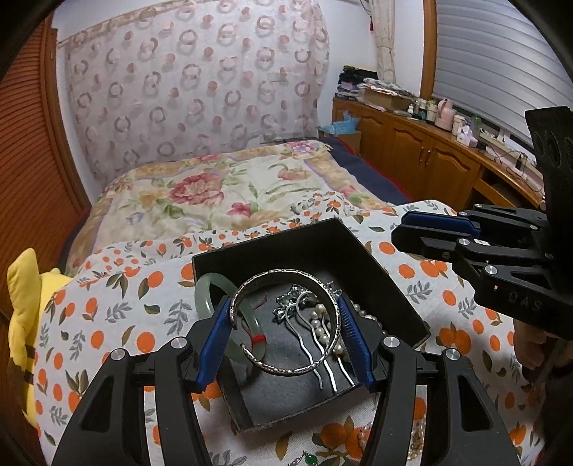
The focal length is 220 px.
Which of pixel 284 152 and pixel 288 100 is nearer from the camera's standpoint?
pixel 284 152

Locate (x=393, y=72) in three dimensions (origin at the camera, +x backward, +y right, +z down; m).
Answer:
(-1.344, 0.959, -1.533)

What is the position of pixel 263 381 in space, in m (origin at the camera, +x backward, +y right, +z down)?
(-0.140, -0.017, 0.102)

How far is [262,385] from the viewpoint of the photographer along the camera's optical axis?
138 millimetres

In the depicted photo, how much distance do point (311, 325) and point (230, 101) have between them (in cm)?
191.3

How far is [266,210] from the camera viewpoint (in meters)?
0.761

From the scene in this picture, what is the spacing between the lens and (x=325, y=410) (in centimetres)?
12.5

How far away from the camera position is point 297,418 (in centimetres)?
12.1

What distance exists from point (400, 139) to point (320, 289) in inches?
62.24

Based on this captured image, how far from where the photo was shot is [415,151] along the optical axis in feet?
3.899

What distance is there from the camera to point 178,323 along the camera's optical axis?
0.175 m

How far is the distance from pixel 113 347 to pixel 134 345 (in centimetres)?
2.8

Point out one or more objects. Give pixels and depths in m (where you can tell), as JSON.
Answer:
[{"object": "jade bangle", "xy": [206, 298]}, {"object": "silver bangle", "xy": [286, 322]}, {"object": "black box", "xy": [357, 251], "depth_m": 0.171}]

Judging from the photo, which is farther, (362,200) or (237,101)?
(237,101)

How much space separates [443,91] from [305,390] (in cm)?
206.3

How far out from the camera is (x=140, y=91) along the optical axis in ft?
3.746

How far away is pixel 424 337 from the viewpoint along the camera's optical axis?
109mm

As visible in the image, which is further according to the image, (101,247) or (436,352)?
(101,247)
